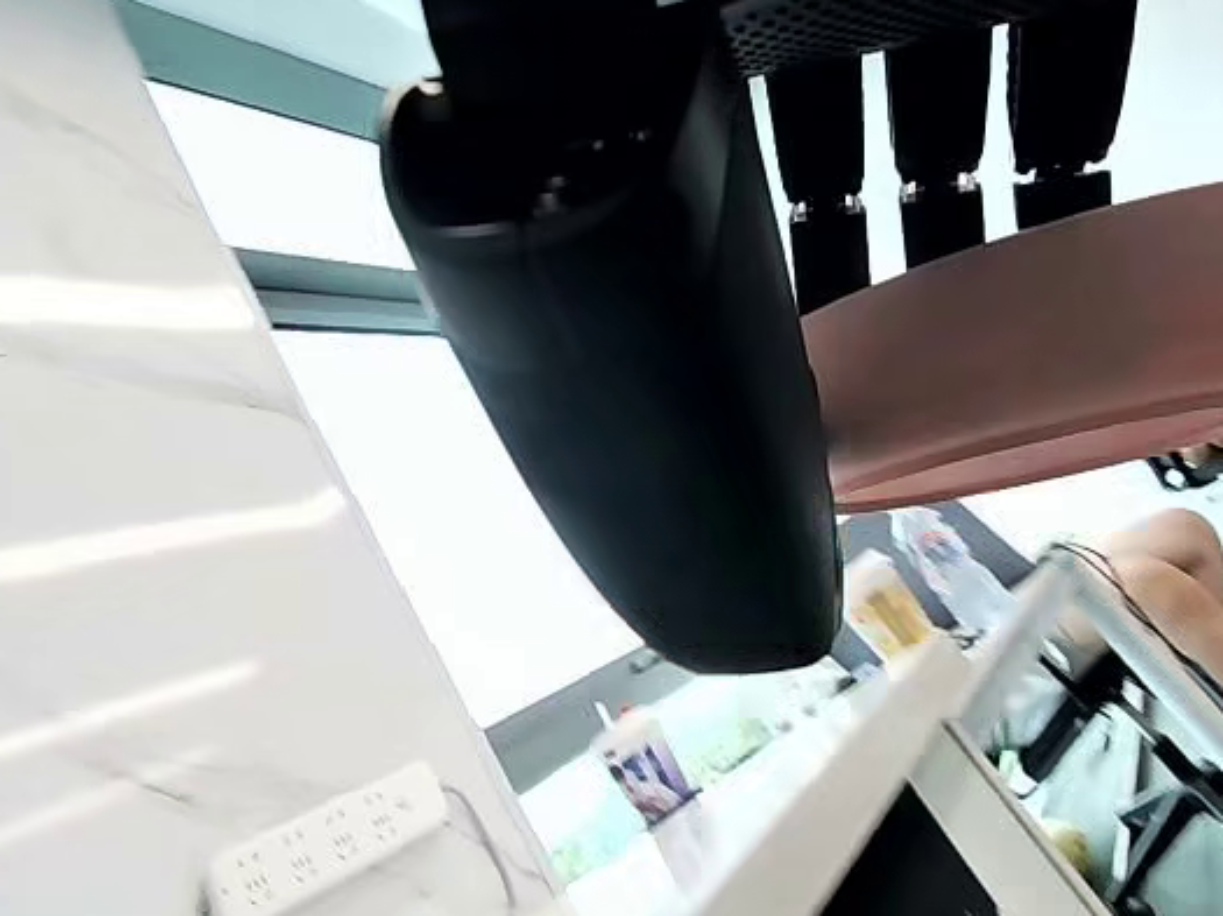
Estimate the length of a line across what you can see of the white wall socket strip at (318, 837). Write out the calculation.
True size: about 6.8 cm
Endpoints: (306, 812), (340, 881)
Size in the image = sqrt((340 - 306)^2 + (881 - 812)^2) = 77 px
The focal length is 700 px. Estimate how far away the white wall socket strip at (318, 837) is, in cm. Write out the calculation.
Depth = focal length * true size / size in the image = 700 * 6.8 / 77 = 61.8 cm
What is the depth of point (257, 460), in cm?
82.2
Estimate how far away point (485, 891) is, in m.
0.69
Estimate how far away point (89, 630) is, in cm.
62.9
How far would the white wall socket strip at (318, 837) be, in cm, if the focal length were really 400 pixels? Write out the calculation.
Depth = focal length * true size / size in the image = 400 * 6.8 / 77 = 35.3 cm
